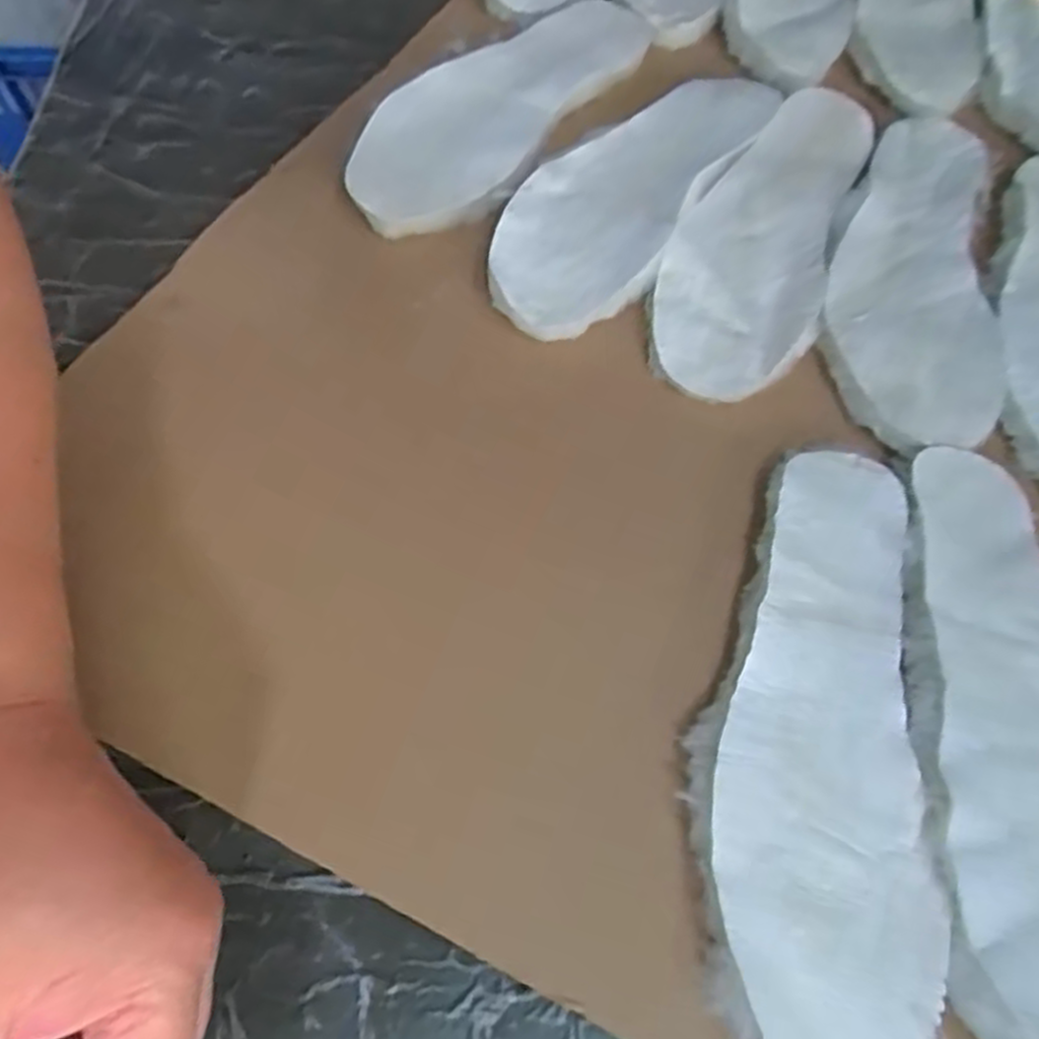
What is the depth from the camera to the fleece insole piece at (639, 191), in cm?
44.5
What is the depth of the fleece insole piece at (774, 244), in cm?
44.2
